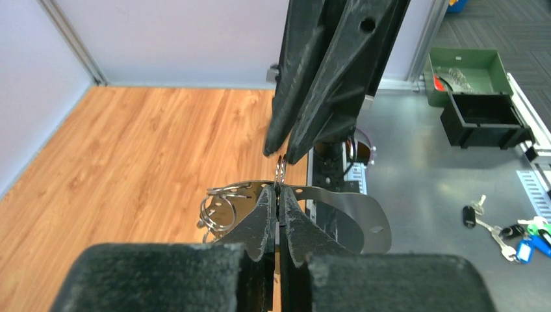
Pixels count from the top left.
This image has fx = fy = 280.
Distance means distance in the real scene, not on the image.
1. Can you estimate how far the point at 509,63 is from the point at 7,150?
299.0 cm
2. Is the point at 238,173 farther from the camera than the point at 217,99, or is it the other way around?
The point at 217,99
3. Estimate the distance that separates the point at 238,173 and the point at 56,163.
47.4 cm
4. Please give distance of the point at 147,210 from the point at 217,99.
37.6 cm
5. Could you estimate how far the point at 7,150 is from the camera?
67.6 cm
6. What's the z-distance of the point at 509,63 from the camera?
219.4 cm
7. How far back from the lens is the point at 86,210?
61.7 cm
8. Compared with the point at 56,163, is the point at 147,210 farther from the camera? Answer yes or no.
No
